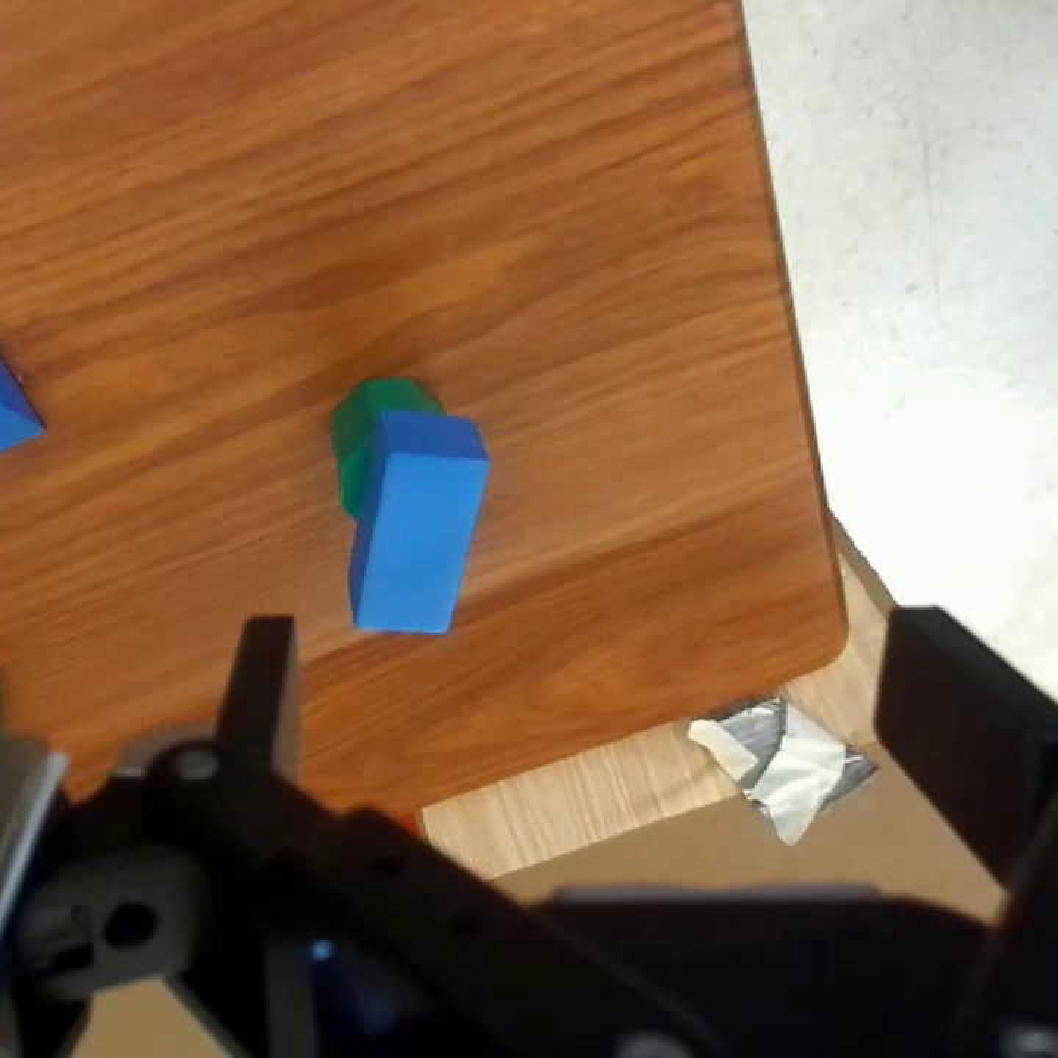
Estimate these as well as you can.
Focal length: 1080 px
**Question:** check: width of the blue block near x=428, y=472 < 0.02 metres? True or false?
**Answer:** false

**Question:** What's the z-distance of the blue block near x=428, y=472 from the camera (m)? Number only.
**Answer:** 0.296

